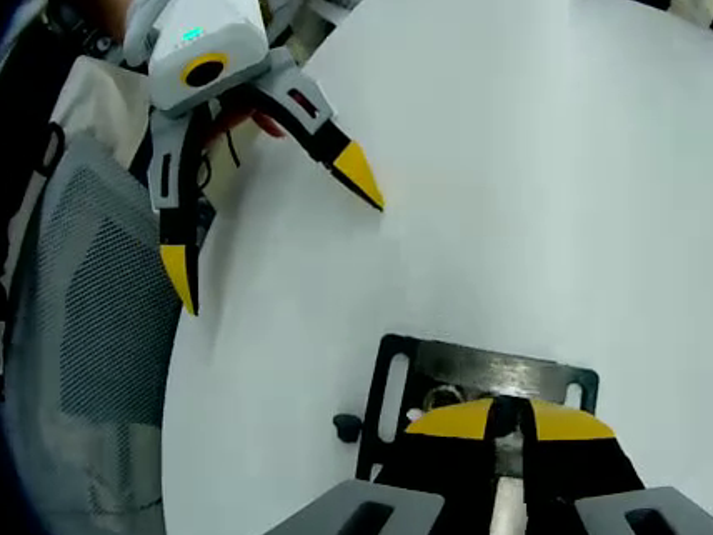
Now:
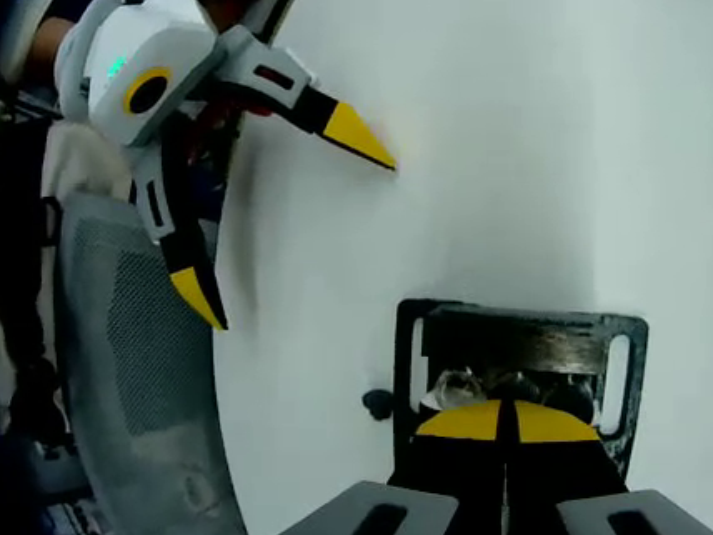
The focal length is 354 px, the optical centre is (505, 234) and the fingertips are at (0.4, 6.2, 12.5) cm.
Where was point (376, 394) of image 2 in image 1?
[344, 418]
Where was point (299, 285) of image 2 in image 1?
[274, 302]
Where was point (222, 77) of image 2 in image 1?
[259, 87]
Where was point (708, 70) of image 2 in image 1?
[663, 174]
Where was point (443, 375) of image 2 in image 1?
[430, 393]
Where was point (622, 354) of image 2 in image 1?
[575, 399]
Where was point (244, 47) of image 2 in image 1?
[285, 67]
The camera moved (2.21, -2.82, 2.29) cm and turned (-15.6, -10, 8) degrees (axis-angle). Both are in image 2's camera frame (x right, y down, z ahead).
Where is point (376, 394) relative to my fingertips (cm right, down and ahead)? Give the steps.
Same point in image 1: (344, 418)
Lens distortion: too large to triangulate
Depth ≈ 18.2 cm
Right of the camera ≈ -7.5 cm
Down from the camera ≈ 9.3 cm
Offset = (right, down, depth) - fingertips = (-7.5, 9.3, 18.2) - (0.4, 6.2, 12.5) = (-7.9, 3.1, 5.7) cm
Between the fingers? no
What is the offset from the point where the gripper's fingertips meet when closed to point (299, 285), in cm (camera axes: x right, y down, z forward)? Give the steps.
Same point in image 1: (274, 302)
Lens distortion: too large to triangulate
Depth ≈ 20.6 cm
Right of the camera ≈ -13.8 cm
Down from the camera ≈ 3.4 cm
Offset = (right, down, depth) - fingertips = (-13.8, 3.4, 20.6) - (0.4, 6.2, 12.5) = (-14.2, -2.8, 8.1) cm
Between the fingers? no
